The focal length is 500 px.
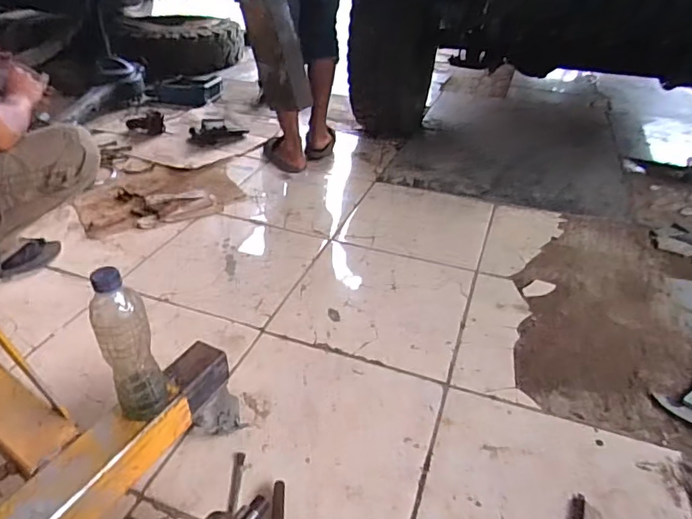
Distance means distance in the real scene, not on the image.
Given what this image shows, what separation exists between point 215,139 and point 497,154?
1058 millimetres

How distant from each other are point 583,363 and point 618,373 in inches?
2.70

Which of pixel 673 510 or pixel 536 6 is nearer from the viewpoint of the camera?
pixel 673 510

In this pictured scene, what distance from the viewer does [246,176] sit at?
1682 mm

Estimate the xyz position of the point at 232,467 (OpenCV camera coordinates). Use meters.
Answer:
(-0.183, 0.333, 0.804)

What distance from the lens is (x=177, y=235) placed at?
4.472 ft

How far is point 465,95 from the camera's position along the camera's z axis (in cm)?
259.5

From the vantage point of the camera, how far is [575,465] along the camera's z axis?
83.5 cm

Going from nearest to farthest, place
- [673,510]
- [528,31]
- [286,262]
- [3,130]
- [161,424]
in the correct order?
[161,424], [673,510], [3,130], [286,262], [528,31]

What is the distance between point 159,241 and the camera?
133.4 centimetres

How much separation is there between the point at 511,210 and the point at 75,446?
4.199 feet

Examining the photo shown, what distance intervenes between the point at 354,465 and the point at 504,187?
118.7 centimetres

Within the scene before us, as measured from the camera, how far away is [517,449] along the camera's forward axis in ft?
2.794

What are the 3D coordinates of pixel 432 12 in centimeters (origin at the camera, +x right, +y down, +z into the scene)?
(26.5, -76.5, 155.8)

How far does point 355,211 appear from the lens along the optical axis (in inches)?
59.90

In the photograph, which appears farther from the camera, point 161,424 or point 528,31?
point 528,31

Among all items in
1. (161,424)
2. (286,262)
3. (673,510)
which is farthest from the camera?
(286,262)

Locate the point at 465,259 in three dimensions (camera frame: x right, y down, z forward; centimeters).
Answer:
(31.3, 0.1, 132.2)

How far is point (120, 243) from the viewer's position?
131.4cm

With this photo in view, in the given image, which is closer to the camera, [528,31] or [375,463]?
[375,463]

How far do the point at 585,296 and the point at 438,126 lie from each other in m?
1.167

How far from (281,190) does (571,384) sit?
103.0 centimetres

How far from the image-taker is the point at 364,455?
2.731 feet
